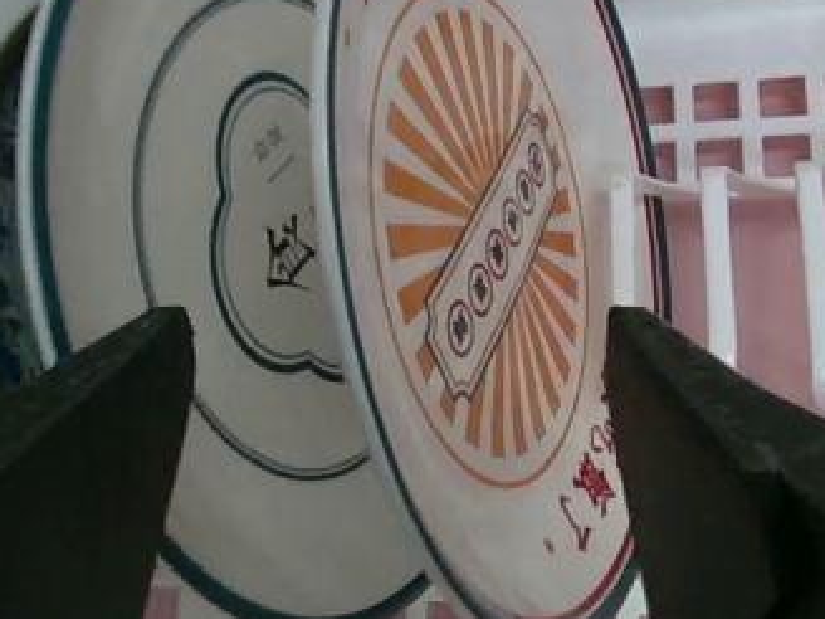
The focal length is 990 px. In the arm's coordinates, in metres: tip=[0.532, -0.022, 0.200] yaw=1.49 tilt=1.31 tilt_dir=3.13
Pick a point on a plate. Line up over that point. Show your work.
Plate: pixel (476, 94)
Where the gripper would land: (444, 381)
Error right in the image ~ 0.005 m
Error up in the image ~ 0.064 m
Image right, in the arm's axes = (cos(yaw), sin(yaw)) = (cos(1.49), sin(1.49)) = (0.081, 0.997)
Image up, in the arm's axes = (-sin(yaw), cos(yaw)) = (-0.997, 0.081)
Move = error right * image right + error up * image up = 0.005 * (0.081, 0.997) + 0.064 * (-0.997, 0.081) = (-0.063, 0.010) m
Goal = tip + move = (0.532, -0.022) + (-0.063, 0.010) = (0.469, -0.012) m
Length of the move = sqrt((-0.063)**2 + 0.010**2) = 0.064 m
Lined up to begin with (within 0.02 m)? 0.064 >= 0.02, so no
